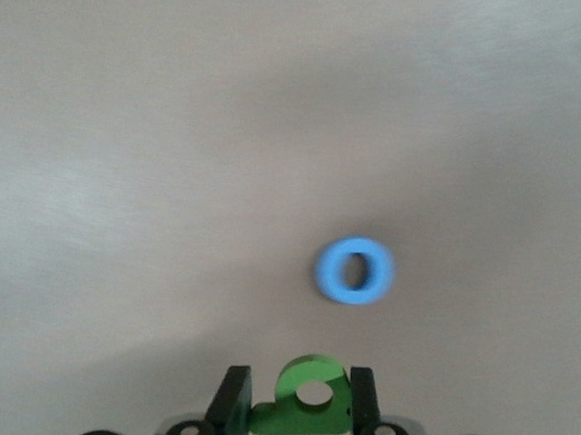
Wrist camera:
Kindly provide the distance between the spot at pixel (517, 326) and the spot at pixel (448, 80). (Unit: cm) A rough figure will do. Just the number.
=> 13
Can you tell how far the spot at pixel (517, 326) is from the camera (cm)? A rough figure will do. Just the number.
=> 24
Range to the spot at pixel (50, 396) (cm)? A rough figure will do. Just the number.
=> 23
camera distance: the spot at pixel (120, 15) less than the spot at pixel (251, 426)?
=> nope
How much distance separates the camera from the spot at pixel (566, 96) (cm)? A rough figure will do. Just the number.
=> 22
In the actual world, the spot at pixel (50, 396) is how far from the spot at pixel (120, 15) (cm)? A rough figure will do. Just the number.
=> 17
